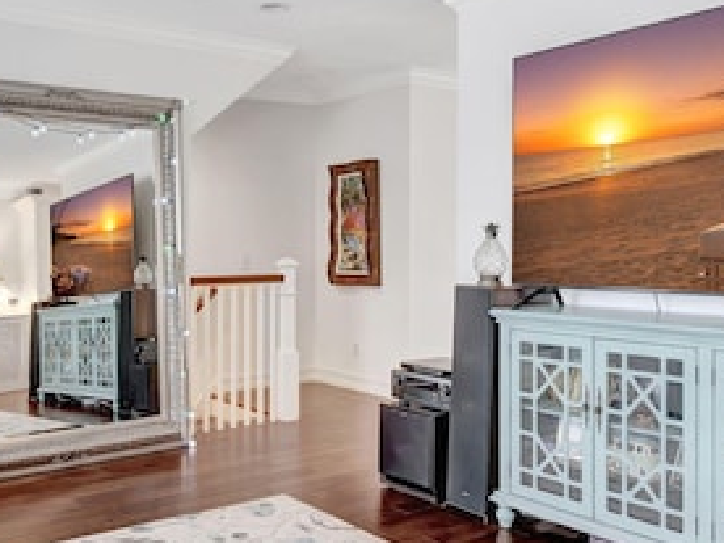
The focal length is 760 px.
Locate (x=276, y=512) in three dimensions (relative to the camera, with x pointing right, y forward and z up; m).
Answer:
(-0.44, 3.71, -1.19)

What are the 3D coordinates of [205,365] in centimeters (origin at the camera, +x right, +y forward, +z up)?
(-121, 567, -72)

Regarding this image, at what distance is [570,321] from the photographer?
11.3 ft

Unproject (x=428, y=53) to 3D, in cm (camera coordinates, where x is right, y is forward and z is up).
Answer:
(45, 602, 164)

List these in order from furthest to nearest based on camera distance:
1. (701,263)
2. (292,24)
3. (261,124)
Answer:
(261,124)
(292,24)
(701,263)

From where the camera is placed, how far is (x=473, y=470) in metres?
3.79

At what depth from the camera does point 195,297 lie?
5659mm

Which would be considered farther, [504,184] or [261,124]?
[261,124]

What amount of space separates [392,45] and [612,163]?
2.46m

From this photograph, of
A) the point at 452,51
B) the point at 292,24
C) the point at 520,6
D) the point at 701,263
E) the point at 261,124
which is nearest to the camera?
the point at 701,263

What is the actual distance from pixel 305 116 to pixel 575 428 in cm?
470

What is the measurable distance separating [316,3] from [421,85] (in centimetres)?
217

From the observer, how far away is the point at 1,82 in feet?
13.5

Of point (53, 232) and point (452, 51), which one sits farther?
point (452, 51)

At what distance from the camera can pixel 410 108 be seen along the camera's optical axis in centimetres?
655

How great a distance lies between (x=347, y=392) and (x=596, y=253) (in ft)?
11.7

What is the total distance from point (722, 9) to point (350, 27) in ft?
7.69

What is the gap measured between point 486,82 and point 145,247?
2.27 meters

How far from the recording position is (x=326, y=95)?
23.6 feet

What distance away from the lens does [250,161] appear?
7.02m

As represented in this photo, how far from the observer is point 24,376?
14.1ft

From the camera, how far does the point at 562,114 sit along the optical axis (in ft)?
12.7

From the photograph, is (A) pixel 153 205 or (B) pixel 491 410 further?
(A) pixel 153 205
